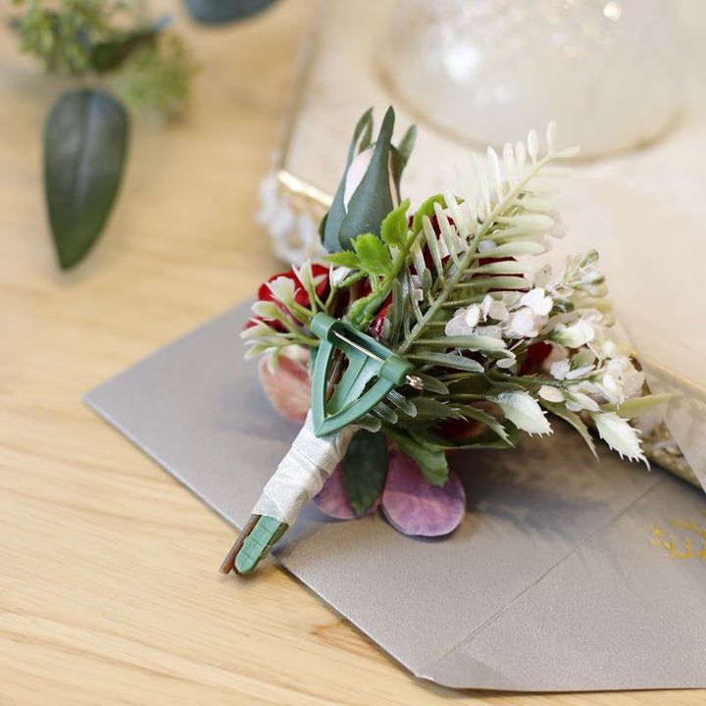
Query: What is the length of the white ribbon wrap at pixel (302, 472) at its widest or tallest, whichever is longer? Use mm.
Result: around 30 mm
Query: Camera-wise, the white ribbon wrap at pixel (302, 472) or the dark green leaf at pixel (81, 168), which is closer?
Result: the white ribbon wrap
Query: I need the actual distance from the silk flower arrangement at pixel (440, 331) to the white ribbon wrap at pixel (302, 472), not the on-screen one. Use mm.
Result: around 50 mm
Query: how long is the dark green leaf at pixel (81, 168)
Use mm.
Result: around 59 mm
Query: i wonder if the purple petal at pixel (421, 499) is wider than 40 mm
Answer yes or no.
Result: no
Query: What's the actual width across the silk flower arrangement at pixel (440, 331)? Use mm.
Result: around 96 mm
